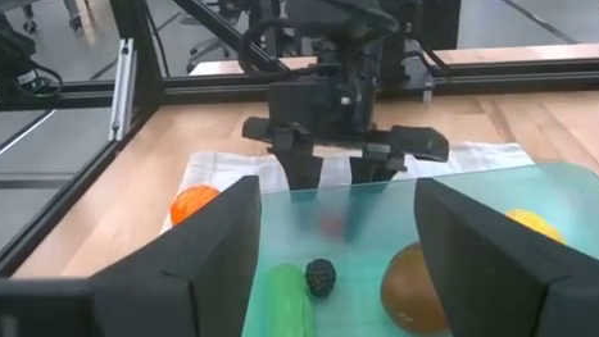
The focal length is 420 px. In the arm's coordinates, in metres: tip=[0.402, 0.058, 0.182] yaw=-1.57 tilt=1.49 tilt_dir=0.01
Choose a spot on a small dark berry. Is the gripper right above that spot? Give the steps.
Small dark berry: pixel (321, 273)
Going straight down, the gripper lands: below the picture
Offset right in the picture ~ -0.009 m
Offset up in the picture ~ 0.141 m
Picture right, in the arm's axes = (cos(yaw), sin(yaw)) = (cos(-1.57), sin(-1.57)) = (0.001, -1.000)
Picture up, in the arm's axes = (-sin(yaw), cos(yaw)) = (1.000, 0.001)
Move = offset right * picture right + offset up * picture up = -0.009 * (0.001, -1.000) + 0.141 * (1.000, 0.001) = (0.141, 0.009) m
Goal = tip + move = (0.402, 0.058) + (0.141, 0.009) = (0.543, 0.067) m
Distance to move = sqrt(0.141**2 + 0.009**2) = 0.141 m
Lined up (within 0.02 m)? 0.141 >= 0.02, so no
